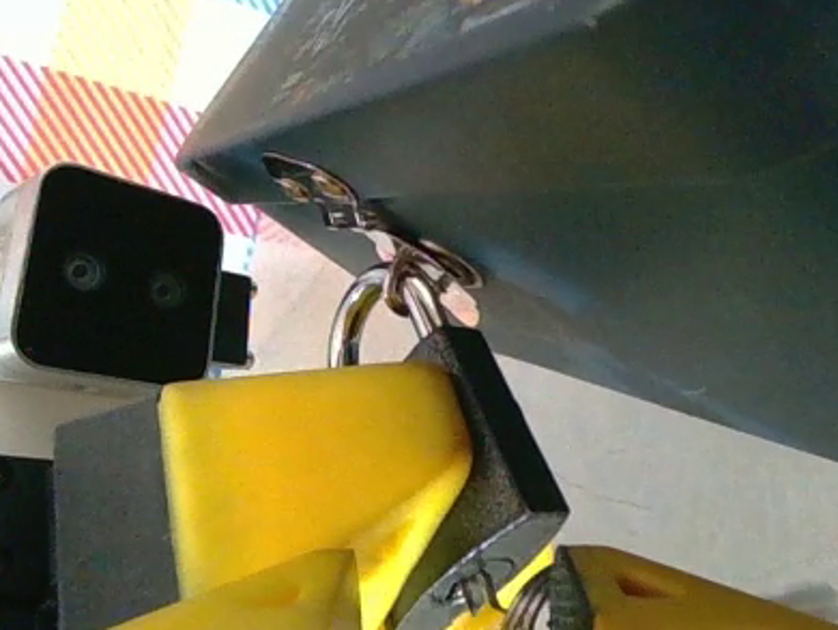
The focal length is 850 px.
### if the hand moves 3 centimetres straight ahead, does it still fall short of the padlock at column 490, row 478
nope

